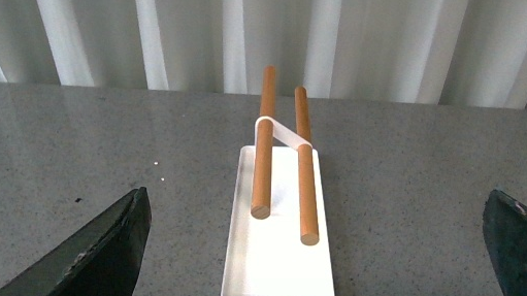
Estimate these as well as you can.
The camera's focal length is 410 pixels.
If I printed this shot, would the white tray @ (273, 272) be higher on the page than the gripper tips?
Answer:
No.
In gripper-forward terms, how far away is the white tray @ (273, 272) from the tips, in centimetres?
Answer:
Something like 20.2cm.
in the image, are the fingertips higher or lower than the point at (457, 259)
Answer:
In the image, the fingertips appear higher than the point at (457, 259).
